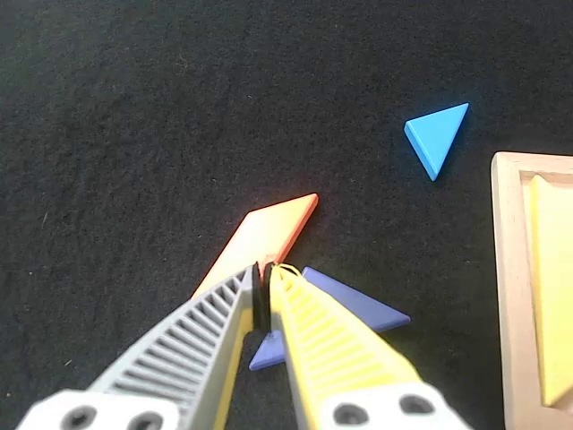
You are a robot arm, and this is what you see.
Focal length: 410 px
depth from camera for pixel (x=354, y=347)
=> Pixel (x=354, y=347) sits about 0.093 m away.
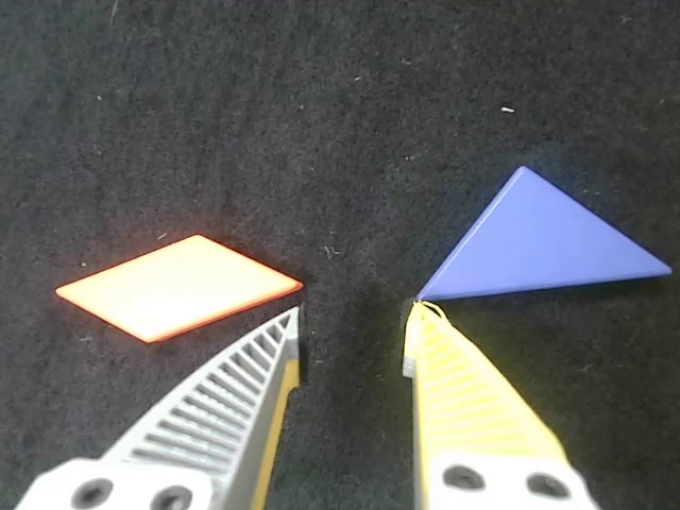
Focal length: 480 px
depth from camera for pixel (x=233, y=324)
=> Pixel (x=233, y=324) sits about 0.156 m away.
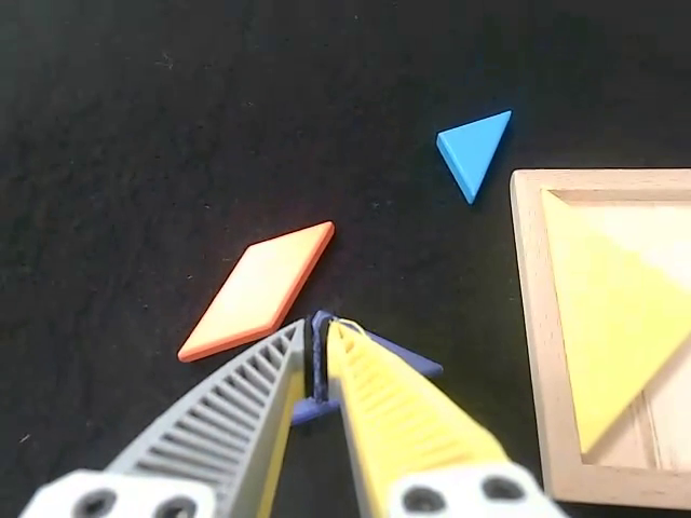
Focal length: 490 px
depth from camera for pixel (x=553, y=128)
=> Pixel (x=553, y=128) sits about 0.210 m away.
